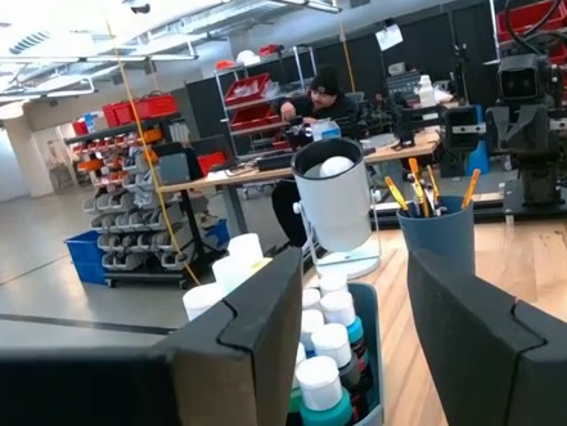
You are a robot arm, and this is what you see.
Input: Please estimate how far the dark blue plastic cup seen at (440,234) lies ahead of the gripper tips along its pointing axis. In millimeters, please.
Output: That'd be 308 millimeters.
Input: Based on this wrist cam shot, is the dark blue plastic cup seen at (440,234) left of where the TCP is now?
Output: Nope
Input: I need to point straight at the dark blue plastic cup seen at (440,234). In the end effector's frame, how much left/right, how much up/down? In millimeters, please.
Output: Go 117 millimeters to the right and 133 millimeters down.
